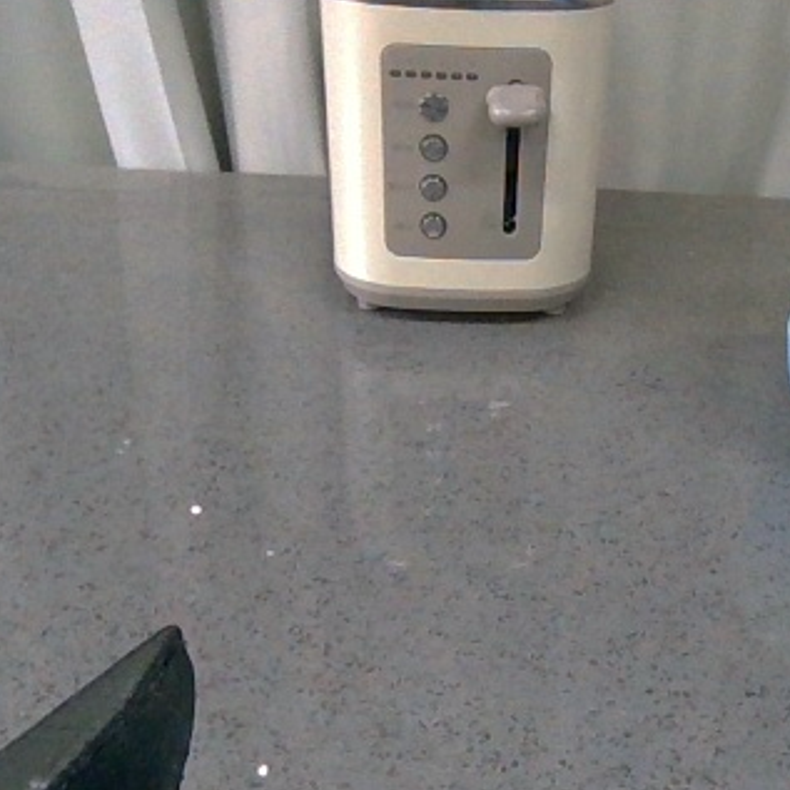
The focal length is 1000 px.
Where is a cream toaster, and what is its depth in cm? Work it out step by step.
Position in the image: (464, 36)
Endpoints: (328, 116), (600, 124)
Size in the image = sqrt((600 - 328)^2 + (124 - 116)^2) = 272 px
Actual size: about 14.2 cm
Distance from the camera = focal length * actual size / size in the image = 1000 * 14.2 / 272 = 52.2 cm
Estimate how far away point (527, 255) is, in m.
0.55
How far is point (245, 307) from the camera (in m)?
0.59
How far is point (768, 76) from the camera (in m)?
0.75
